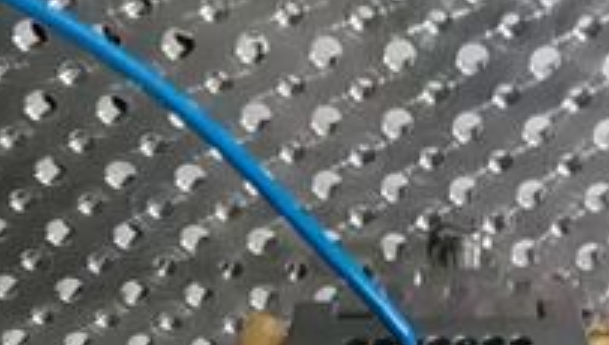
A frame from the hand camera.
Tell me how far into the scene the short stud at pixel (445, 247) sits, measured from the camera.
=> about 27.2 centimetres
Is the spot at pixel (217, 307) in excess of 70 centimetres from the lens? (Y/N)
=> N
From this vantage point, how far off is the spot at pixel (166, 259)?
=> about 29.4 centimetres
